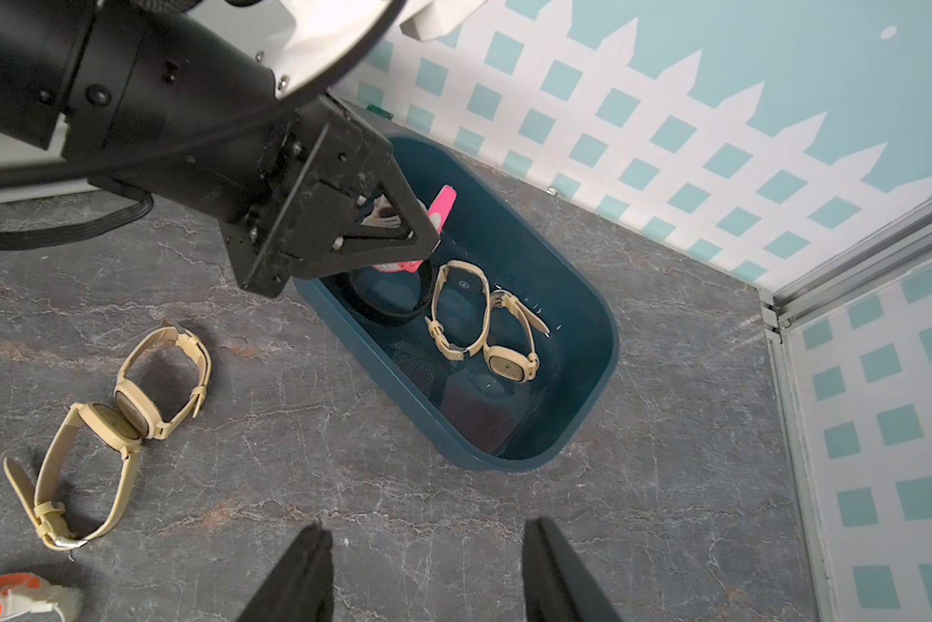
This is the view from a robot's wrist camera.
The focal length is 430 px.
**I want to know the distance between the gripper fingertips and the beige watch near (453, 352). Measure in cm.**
roughly 23 cm

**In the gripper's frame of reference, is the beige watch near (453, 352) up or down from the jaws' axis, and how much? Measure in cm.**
8 cm down

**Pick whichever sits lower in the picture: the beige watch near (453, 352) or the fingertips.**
the fingertips

